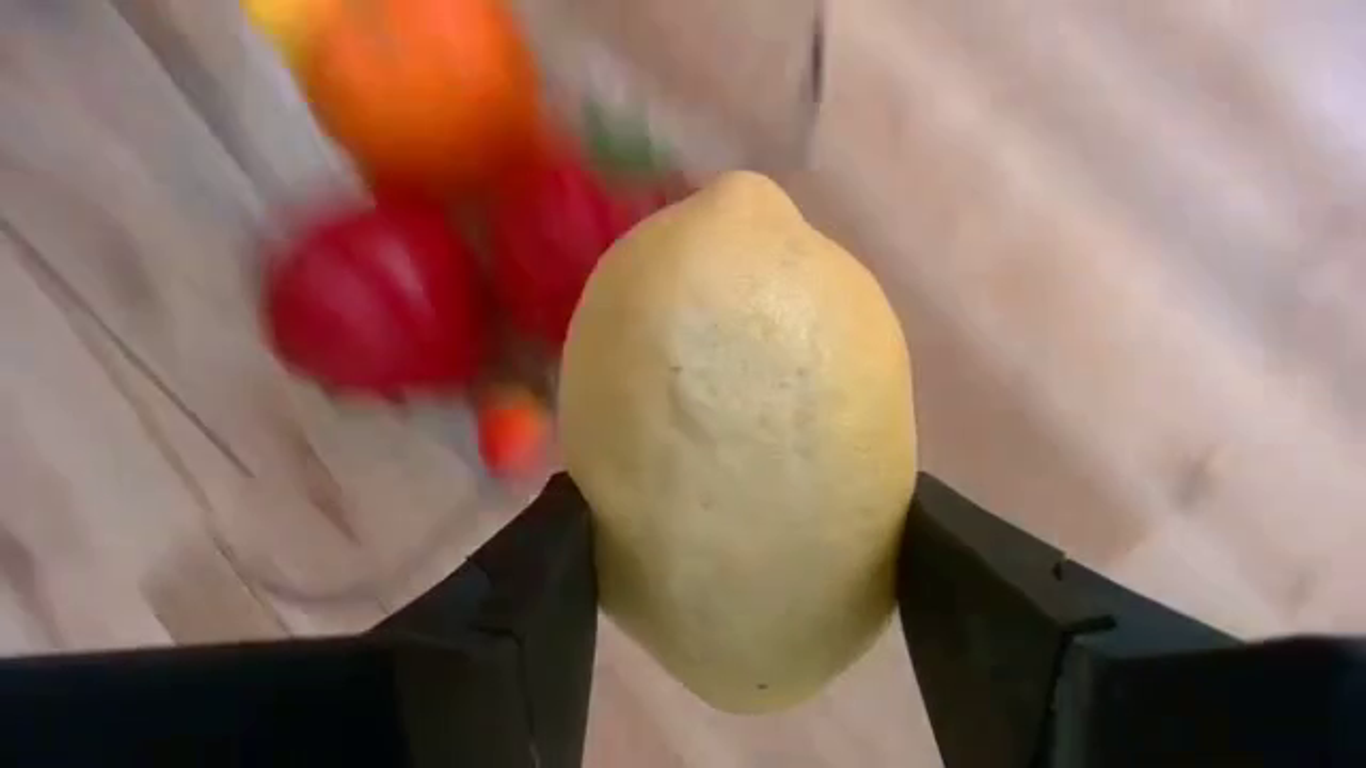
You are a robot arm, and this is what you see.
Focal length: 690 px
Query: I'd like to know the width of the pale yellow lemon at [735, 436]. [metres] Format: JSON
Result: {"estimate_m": 0.047}
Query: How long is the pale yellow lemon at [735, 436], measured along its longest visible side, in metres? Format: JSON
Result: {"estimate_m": 0.073}
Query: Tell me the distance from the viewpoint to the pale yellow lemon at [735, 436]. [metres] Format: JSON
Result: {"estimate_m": 0.084}
